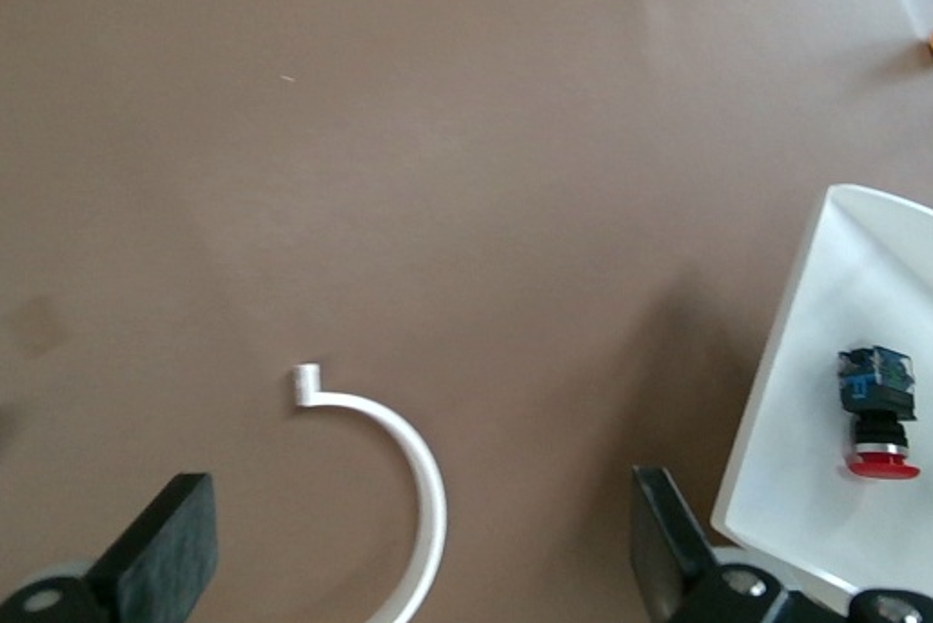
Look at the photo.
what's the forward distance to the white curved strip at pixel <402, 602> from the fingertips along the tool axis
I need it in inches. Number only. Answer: 9.9
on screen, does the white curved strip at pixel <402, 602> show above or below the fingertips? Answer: below
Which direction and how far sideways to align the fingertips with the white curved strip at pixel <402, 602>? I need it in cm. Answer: left: 3.2
